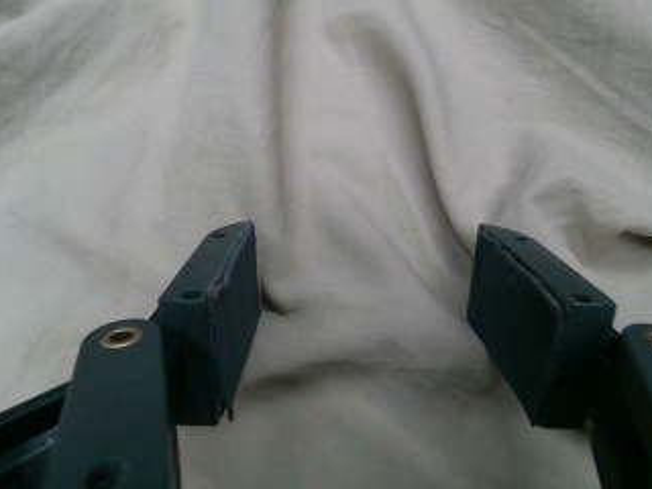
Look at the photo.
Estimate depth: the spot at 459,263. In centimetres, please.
It's about 14.0 centimetres away.

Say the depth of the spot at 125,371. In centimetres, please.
6.5 centimetres.

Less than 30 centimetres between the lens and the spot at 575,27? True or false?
true

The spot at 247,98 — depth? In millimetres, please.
Looks like 166 millimetres.

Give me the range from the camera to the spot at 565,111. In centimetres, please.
About 16.7 centimetres.

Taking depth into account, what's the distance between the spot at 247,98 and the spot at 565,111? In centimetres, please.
Around 12.1 centimetres, point to point.

